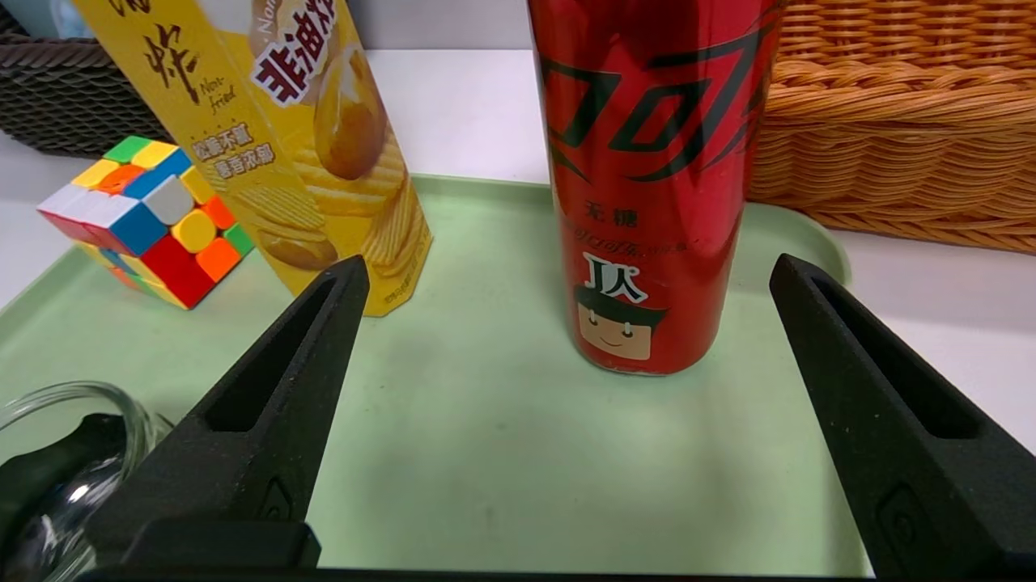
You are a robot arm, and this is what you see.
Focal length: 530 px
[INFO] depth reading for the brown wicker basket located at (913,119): 15.1 centimeters
